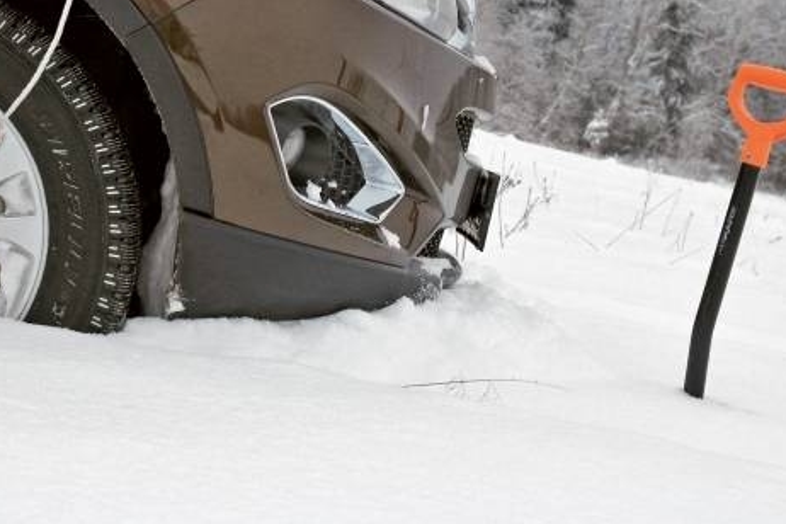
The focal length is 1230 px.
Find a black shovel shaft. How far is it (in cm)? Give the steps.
Position in the image: (718, 279)
Opposite edges: (689, 393), (749, 165)
Size in pixels = sqrt((749 - 689)**2 + (393 - 165)**2) = 236 px
True size ~ 36.3 cm
Distance = focal length * true size / size in pixels = 1230 * 36.3 / 236 = 189.2 cm
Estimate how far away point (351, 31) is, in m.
1.531
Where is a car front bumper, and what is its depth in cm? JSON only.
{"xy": [354, 80], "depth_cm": 153.9}
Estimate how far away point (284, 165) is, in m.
1.532
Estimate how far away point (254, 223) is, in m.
1.526
